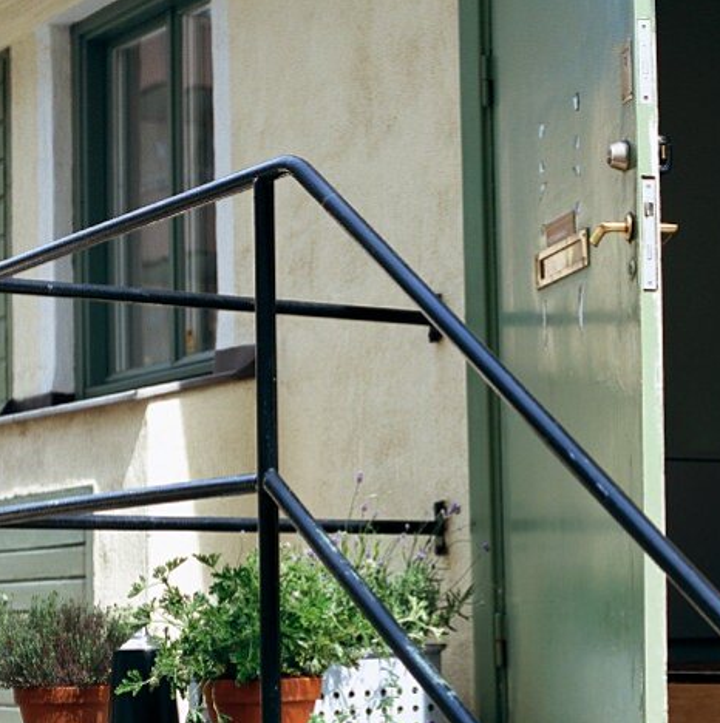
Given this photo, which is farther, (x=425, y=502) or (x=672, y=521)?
(x=672, y=521)

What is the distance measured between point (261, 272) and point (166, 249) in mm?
3656

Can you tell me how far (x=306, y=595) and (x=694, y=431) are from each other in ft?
10.9

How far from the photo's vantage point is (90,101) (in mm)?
8432

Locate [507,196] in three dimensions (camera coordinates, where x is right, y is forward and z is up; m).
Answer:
(0.39, 5.75, 0.43)

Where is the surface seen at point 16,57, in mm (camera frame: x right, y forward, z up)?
(-1359, 8767, 1198)

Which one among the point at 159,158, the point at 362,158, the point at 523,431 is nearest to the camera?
the point at 523,431

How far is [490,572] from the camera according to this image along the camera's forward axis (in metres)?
5.79

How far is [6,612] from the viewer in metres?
4.99

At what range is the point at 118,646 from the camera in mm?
4904

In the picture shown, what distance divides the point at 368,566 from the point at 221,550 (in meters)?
2.27

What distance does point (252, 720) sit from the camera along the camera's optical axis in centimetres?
423

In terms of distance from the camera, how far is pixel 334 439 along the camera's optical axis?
21.9ft

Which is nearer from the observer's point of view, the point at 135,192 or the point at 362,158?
the point at 362,158

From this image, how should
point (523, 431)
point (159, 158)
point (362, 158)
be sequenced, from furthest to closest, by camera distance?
point (159, 158) → point (362, 158) → point (523, 431)

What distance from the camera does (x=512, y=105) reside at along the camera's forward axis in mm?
5757

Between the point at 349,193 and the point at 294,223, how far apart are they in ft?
0.99

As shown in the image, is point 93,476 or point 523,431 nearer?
point 523,431

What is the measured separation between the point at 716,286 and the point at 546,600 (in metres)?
2.54

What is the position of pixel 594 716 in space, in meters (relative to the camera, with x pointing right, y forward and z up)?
(0.54, 4.98, -0.82)

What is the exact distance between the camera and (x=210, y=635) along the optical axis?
14.1 ft

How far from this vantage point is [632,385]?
15.4 ft

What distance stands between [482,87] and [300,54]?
3.74 ft
